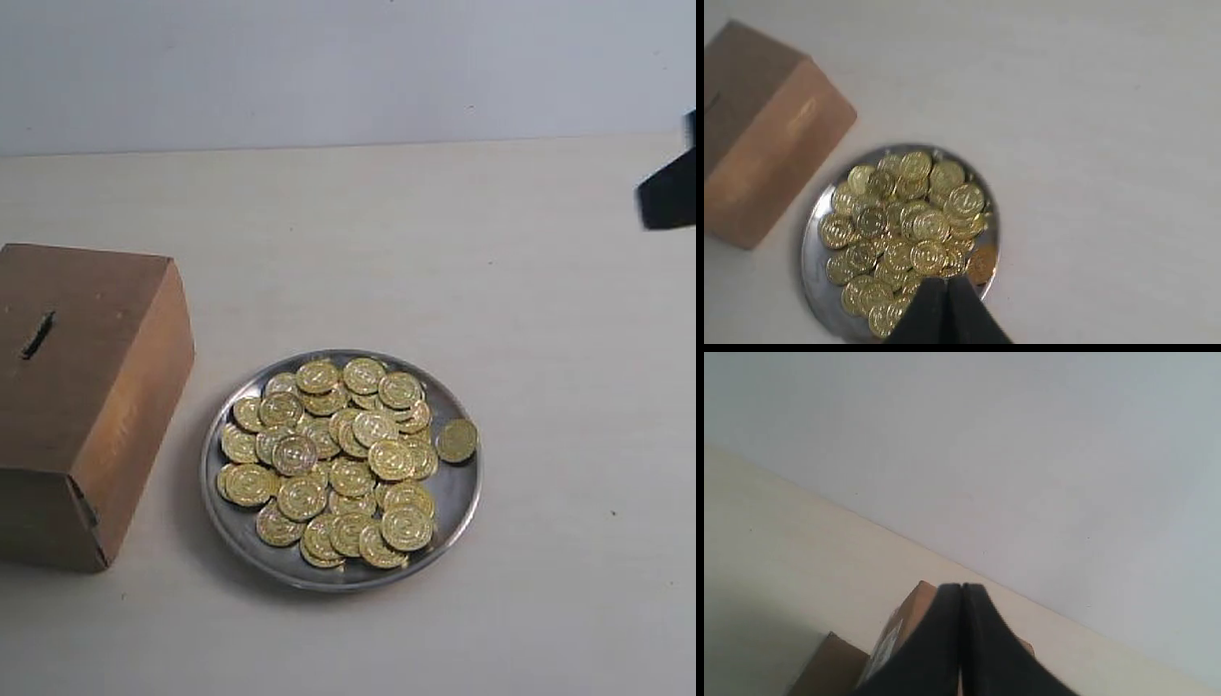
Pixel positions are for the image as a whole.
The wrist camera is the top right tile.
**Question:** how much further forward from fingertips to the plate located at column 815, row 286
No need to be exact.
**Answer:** About 10 inches, forward only.

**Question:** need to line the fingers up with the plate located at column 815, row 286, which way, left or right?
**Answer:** Left, that's it.

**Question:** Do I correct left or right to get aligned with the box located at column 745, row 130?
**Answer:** Left.

